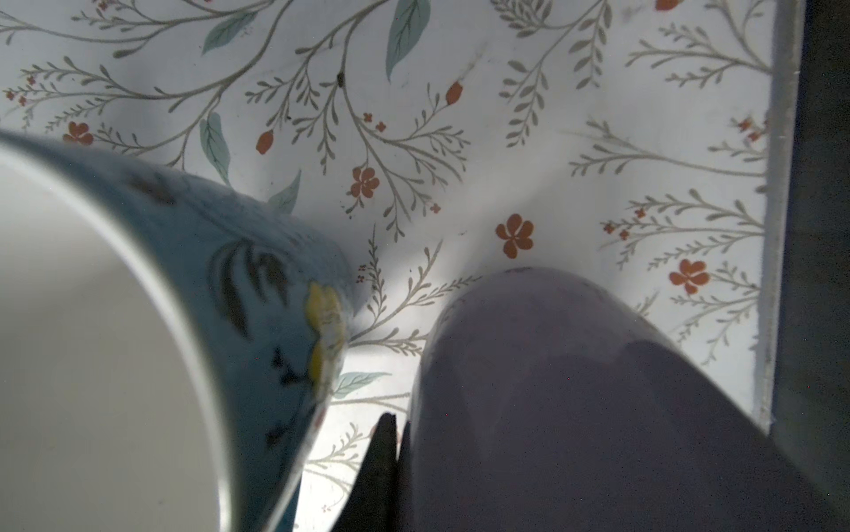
From the wrist camera, does the mug at pixel x=175, y=298 show up left or right of the gripper?
It's left for the mug at pixel x=175, y=298.
To point my fingers straight at the mug at pixel x=175, y=298, up or down in my image?
Head up to aim at the mug at pixel x=175, y=298.
What's the camera's distance to the mug at pixel x=175, y=298?
Estimated at 3.5 centimetres.
